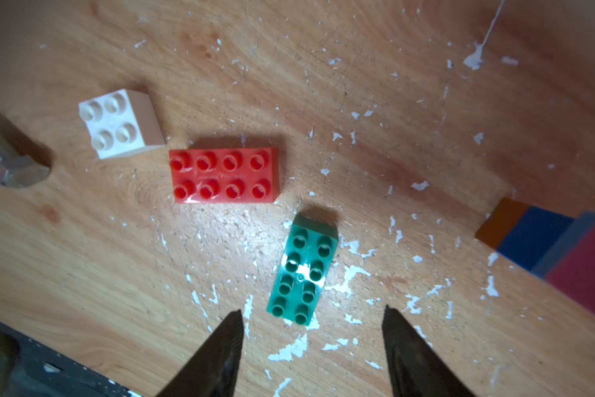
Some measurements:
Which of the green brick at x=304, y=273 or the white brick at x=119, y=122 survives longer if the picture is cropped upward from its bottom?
the white brick

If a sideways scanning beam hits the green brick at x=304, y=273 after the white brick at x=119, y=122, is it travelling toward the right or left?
right

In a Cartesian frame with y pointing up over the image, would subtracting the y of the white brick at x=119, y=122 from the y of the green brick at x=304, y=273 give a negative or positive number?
negative

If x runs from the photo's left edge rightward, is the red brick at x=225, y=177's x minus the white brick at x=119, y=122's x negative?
no

